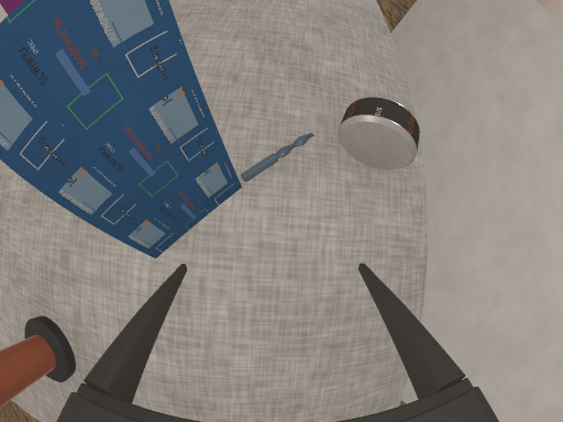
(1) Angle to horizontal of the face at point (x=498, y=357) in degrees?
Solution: 90°.
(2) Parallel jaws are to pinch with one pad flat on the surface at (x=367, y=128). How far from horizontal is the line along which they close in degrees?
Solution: 0°.
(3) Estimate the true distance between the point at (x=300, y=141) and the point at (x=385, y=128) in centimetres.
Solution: 9.1 centimetres.
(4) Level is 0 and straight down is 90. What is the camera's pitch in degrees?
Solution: 77°.
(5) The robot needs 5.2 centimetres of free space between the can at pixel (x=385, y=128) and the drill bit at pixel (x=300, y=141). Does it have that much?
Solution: No.
